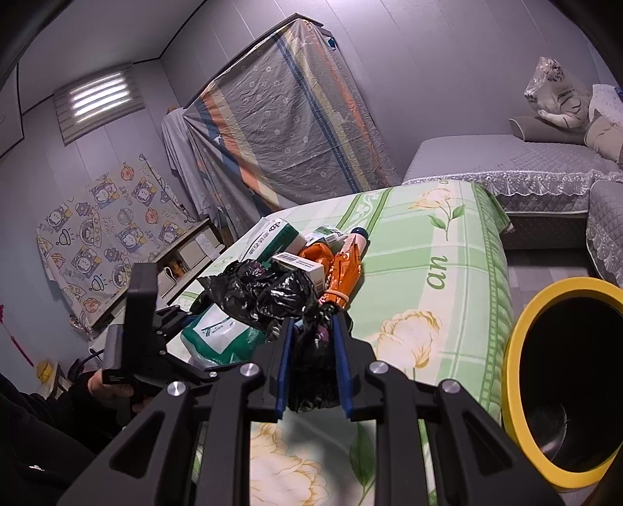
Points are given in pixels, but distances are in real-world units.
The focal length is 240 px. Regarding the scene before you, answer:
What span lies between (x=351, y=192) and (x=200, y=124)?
5.009 feet

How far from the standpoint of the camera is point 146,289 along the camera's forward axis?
15.8 cm

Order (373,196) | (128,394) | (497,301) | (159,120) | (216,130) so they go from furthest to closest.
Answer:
(159,120)
(216,130)
(373,196)
(497,301)
(128,394)

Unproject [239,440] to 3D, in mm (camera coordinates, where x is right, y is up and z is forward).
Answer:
(-19, -47, 49)

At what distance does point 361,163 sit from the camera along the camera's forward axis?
4.655 ft

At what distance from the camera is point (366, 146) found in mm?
1340

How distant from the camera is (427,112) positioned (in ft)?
4.539

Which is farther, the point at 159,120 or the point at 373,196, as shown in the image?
the point at 159,120

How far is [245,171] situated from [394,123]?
1.299 meters

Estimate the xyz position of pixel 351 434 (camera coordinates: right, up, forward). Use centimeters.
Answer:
(3.3, -14.1, 16.1)

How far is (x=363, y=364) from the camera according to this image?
84 mm

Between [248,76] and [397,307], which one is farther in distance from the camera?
[248,76]

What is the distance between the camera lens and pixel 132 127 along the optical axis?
1.821 meters

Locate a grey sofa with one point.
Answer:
(526, 164)

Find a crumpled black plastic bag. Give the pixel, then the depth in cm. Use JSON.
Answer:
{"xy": [312, 370], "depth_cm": 10.9}

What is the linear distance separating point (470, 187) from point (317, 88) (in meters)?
1.234

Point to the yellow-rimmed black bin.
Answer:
(561, 370)

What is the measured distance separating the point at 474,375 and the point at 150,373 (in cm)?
28.8

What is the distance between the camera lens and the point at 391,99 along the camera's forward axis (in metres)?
1.449

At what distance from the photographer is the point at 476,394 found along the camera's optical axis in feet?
0.470
